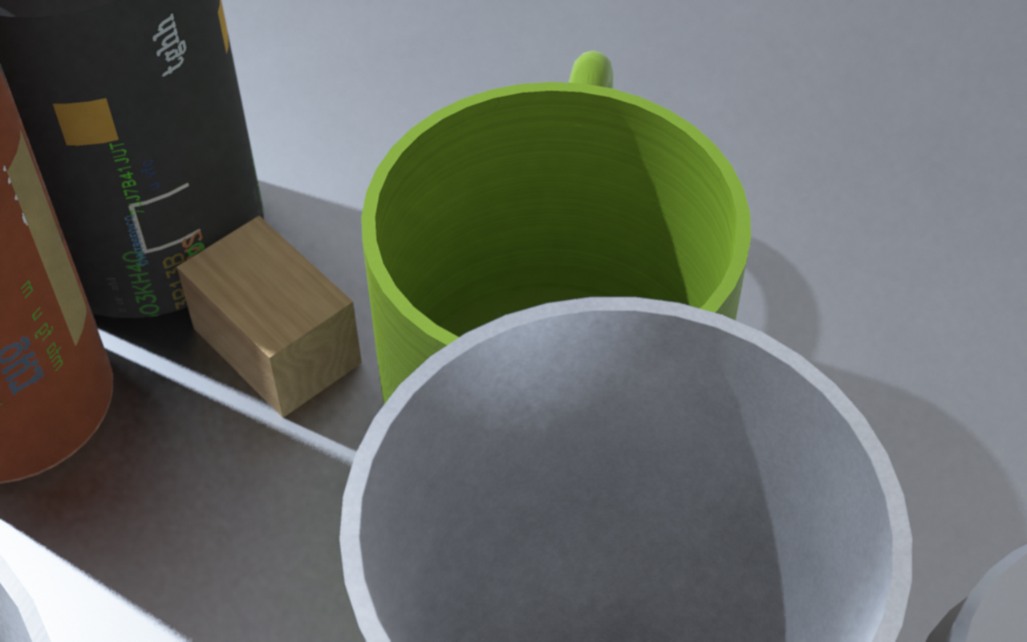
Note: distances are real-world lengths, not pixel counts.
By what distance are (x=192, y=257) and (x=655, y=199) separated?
4.80 inches

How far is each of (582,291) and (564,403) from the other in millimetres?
132

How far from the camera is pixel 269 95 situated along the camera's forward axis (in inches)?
17.97

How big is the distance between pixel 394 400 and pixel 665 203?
0.134 metres

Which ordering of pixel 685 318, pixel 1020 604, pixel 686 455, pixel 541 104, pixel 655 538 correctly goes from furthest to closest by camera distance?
pixel 541 104
pixel 655 538
pixel 686 455
pixel 685 318
pixel 1020 604

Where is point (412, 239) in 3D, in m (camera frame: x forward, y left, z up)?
(0.358, 0.025, 0.020)

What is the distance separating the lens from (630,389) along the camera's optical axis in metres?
0.271

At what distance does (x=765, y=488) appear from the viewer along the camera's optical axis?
27.0 cm

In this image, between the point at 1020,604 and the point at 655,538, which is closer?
the point at 1020,604

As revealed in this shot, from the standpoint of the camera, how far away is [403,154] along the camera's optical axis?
0.334m

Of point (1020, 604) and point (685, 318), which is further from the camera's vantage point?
point (685, 318)

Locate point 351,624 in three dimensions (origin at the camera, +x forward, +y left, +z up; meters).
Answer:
(0.345, 0.038, -0.071)

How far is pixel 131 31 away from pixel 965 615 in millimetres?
213

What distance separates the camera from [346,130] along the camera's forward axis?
1.466 ft

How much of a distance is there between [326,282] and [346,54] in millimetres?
120

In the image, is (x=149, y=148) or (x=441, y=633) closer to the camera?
(x=441, y=633)

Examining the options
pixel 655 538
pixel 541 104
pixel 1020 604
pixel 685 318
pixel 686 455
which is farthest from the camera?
pixel 541 104

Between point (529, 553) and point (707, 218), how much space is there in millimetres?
94

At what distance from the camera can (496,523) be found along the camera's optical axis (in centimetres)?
28.8

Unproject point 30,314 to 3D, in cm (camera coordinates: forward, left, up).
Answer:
(33.0, 10.9, 0.1)

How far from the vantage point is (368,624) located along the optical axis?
0.219 meters

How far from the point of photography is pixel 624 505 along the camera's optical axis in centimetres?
29.5

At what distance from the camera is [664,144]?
13.60 inches
